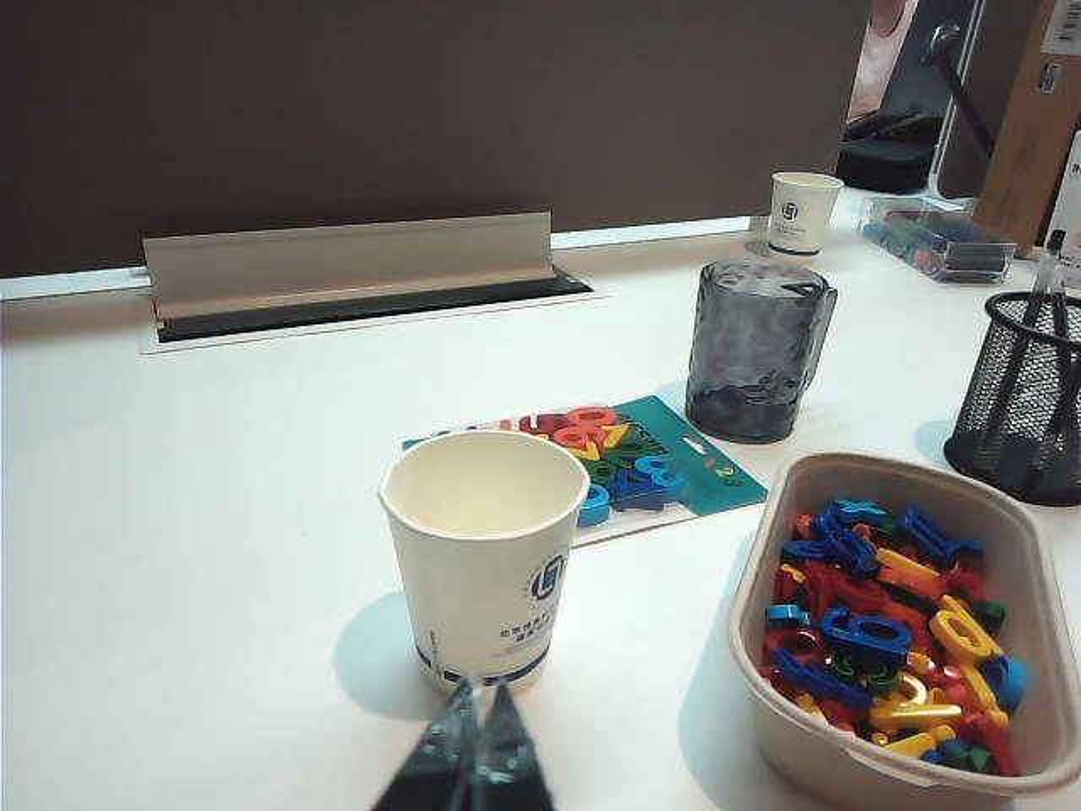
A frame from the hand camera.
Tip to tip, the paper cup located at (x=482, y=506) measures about 3.7 inches.
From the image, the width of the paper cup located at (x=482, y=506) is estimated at 2.3 inches.
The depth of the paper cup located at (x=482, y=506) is 12.3 inches.
